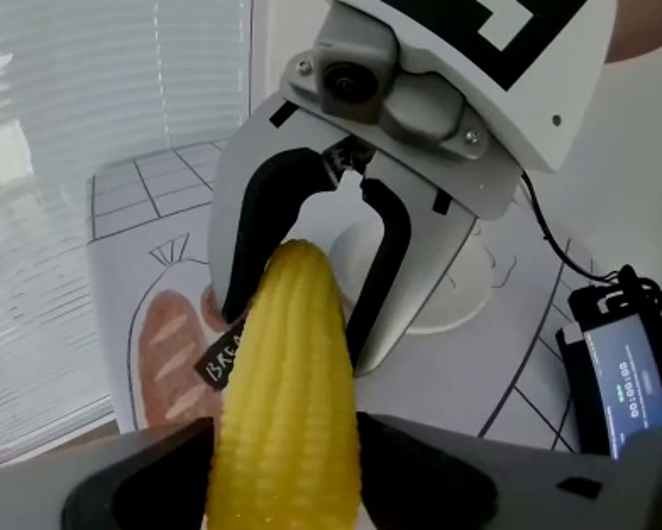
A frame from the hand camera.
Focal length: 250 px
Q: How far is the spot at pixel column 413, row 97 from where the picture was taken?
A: 3.5 in
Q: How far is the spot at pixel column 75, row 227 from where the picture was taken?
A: 12.0 in
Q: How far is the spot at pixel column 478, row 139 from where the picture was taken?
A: 3.6 in
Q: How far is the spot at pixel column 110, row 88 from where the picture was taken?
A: 10.1 in
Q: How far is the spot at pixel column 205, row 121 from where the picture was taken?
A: 15.7 in
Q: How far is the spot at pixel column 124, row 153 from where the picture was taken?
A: 12.7 in
